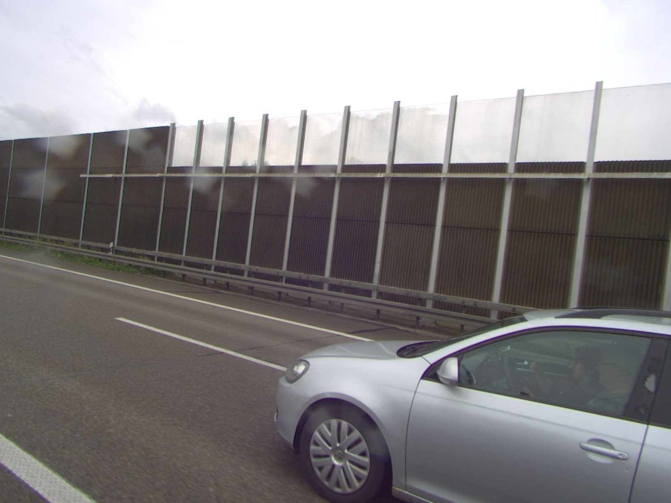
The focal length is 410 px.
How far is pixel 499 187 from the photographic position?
12.9 metres

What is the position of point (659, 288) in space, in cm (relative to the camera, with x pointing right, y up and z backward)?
(824, -91, -1083)

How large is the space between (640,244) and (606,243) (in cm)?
73

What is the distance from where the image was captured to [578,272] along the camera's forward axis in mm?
11767

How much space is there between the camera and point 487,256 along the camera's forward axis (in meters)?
12.8

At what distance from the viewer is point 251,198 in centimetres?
1770

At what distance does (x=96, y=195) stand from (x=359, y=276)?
17.3 m

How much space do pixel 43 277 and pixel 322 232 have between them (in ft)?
30.7

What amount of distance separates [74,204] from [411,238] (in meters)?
21.2

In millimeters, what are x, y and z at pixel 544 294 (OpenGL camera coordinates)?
(5978, -1197, -12016)

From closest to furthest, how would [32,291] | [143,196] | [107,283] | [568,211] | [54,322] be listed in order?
[54,322] < [32,291] < [568,211] < [107,283] < [143,196]

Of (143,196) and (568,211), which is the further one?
(143,196)

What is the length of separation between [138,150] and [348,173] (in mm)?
12827

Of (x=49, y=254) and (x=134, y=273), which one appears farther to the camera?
(x=49, y=254)

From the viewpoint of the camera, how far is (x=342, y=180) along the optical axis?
1561 centimetres

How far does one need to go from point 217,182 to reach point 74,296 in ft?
32.4

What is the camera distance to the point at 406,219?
14.3 metres

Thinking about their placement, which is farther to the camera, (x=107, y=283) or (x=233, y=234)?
(x=233, y=234)

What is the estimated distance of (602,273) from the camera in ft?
37.5

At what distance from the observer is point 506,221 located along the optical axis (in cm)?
1275

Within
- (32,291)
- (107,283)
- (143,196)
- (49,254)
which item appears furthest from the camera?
(49,254)

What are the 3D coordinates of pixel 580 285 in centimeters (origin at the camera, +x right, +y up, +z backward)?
(678, -91, -1173)

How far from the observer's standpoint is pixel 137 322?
7.61 metres
